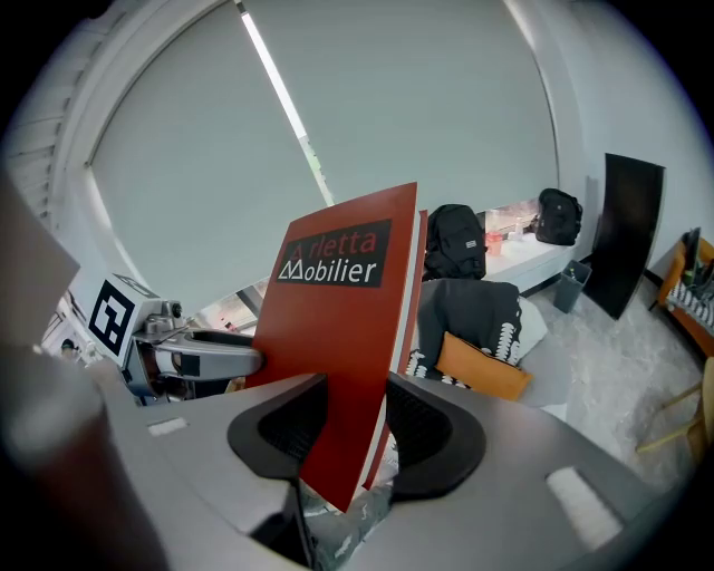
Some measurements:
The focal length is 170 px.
<question>I'd like the distance from the camera to the book at (340,325). Use inches. Leave out the unit.</question>
<answer>4.8</answer>
<question>Kindly provide the distance between point (441,354) and point (394,345). Use inches. Leave out the unit.</question>
<answer>28.3</answer>
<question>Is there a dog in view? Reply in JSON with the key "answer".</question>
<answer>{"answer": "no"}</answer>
<question>Which is at less depth: point (488,397) or point (241,231)?</question>
<answer>point (488,397)</answer>
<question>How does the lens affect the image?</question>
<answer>It is a wide fisheye view with curved lines and dark corners.</answer>
<question>Give me the range from the camera to point (394,345). Use inches. Leave out the unit.</question>
<answer>4.2</answer>
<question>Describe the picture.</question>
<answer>A gripper with black fingertips holds a red book in a room with large pale blinds, black backpacks, cushions and a tall dark panel against the wall.</answer>
